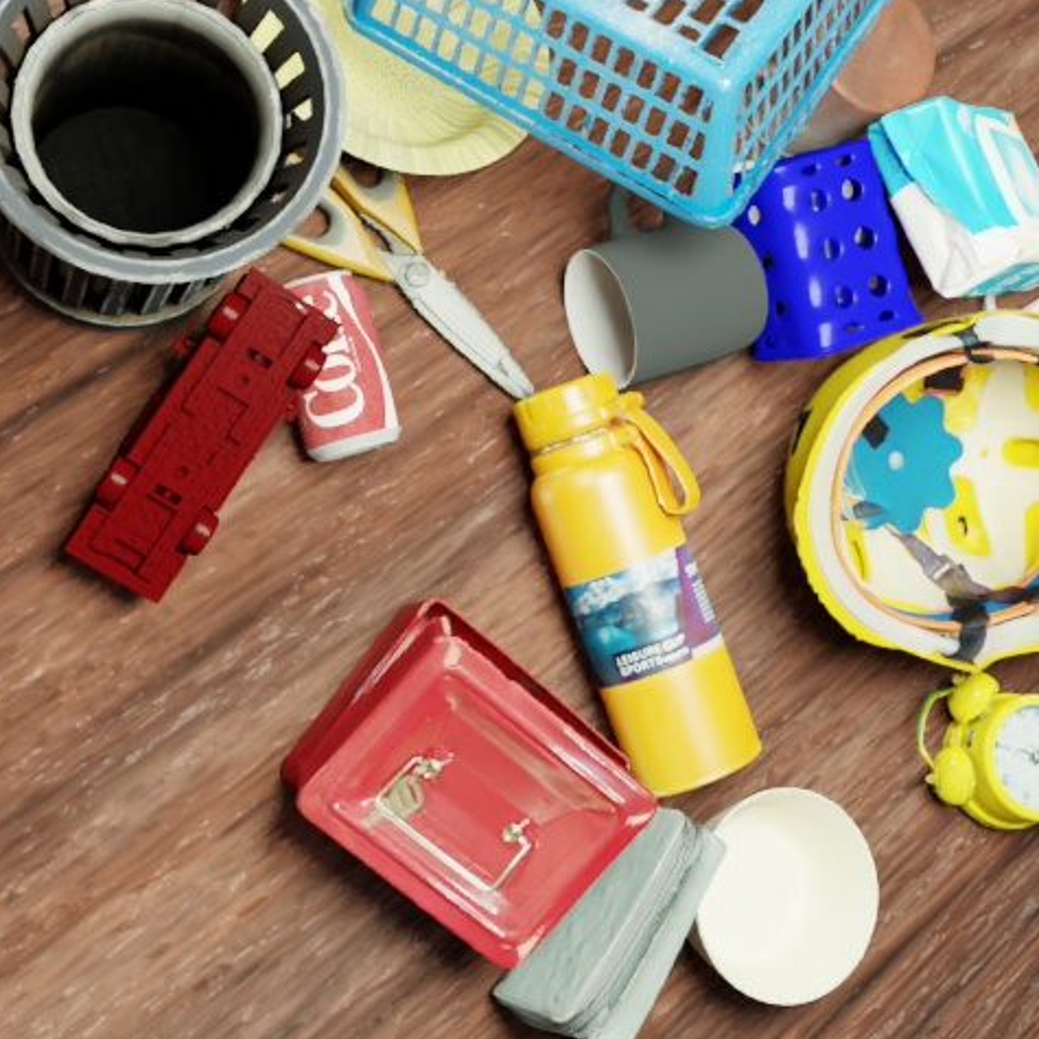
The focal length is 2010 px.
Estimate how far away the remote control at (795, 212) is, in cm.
125.5
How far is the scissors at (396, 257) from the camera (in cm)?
115.1
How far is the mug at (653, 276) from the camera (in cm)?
117.7
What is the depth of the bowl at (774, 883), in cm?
113.8
